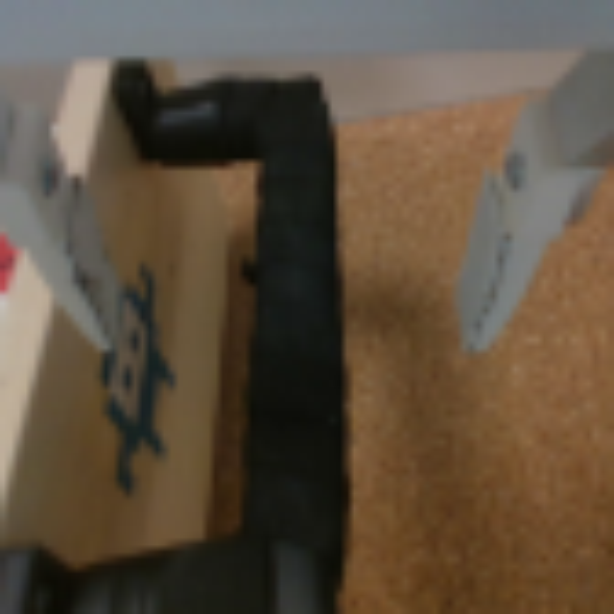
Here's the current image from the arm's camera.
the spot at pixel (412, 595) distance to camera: 32.8 cm
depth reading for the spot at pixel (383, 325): 41.2 cm
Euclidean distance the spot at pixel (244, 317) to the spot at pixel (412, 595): 17.4 cm
